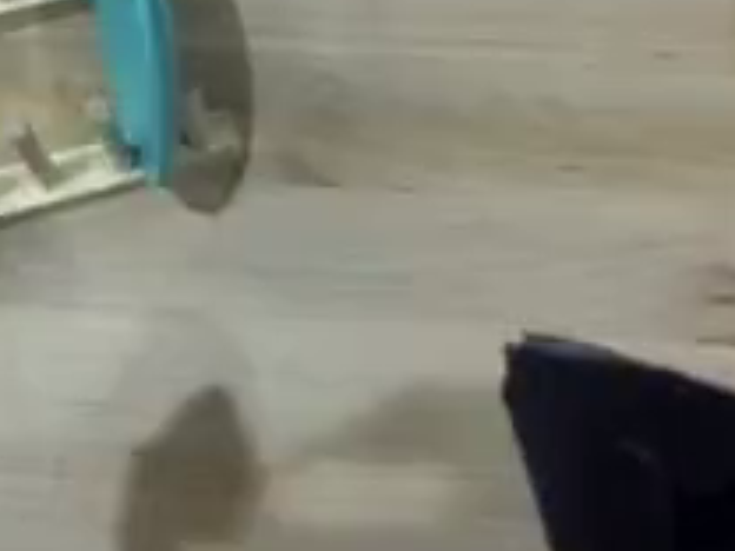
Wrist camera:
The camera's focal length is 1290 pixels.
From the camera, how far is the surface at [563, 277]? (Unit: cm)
Roughly 43.2 cm.
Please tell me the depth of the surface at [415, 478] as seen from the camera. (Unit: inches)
It's about 16.4 in away.
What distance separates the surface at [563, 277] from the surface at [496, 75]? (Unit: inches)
It comes to 2.8 in.
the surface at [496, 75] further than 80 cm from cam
No
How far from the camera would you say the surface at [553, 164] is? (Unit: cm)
I'd estimate 43.8 cm.
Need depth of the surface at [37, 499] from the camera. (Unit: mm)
I'd say 408 mm.
